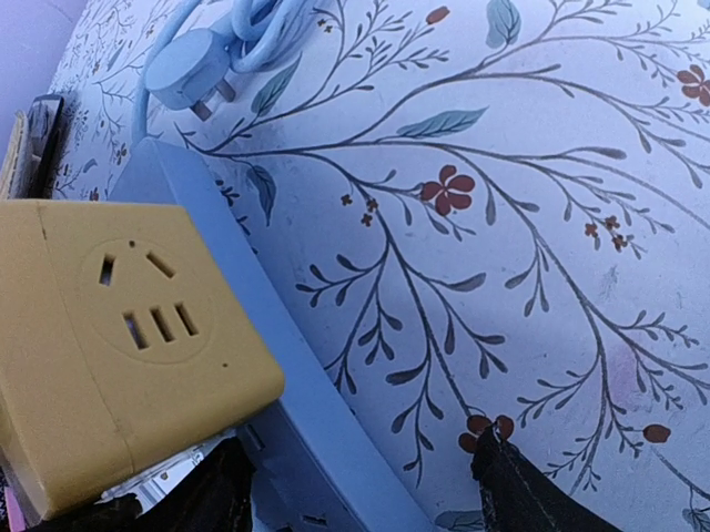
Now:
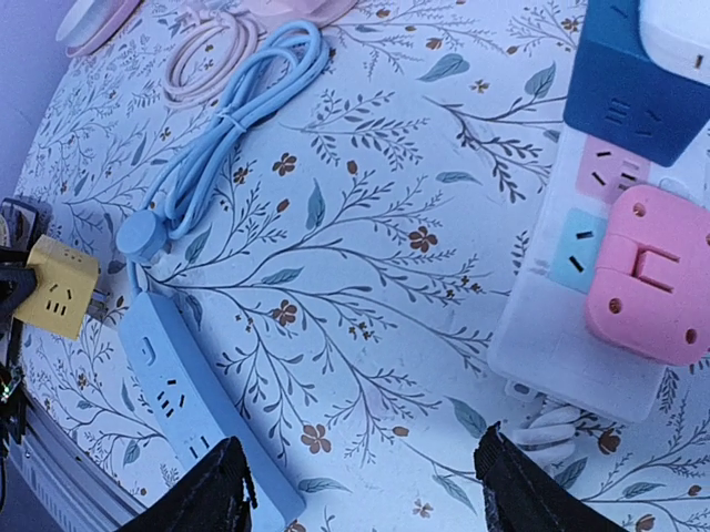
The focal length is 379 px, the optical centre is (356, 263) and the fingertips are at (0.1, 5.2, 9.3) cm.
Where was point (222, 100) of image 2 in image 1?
out of view
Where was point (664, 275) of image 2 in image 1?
out of view
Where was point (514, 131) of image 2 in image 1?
out of view
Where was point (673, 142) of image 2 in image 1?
out of view
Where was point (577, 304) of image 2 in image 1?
out of view
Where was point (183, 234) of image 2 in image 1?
[256, 68]
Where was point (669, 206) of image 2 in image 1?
out of view
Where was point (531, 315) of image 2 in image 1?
out of view
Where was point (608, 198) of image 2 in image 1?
out of view
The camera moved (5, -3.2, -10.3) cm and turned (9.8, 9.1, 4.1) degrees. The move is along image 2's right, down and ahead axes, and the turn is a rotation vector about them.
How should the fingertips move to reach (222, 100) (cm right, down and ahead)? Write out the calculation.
In image 1: out of view, so can't triangulate
Depth ≈ 24.0 cm
Right of the camera ≈ -9.5 cm
Down from the camera ≈ -11.6 cm
From the fingertips = (right, down, depth) - fingertips = (-9.5, -11.6, 24.0) - (0.1, 5.2, 9.3) = (-9.6, -16.8, 14.7) cm
If I closed now, would that point be between the fingertips? no
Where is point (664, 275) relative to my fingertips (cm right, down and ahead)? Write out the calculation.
In image 1: out of view, so can't triangulate
Depth ≈ 11.1 cm
Right of the camera ≈ 11.7 cm
Down from the camera ≈ 0.5 cm
From the fingertips = (right, down, depth) - fingertips = (11.7, 0.5, 11.1) - (0.1, 5.2, 9.3) = (11.6, -4.7, 1.8) cm
If I closed now, would that point be between the fingertips? no
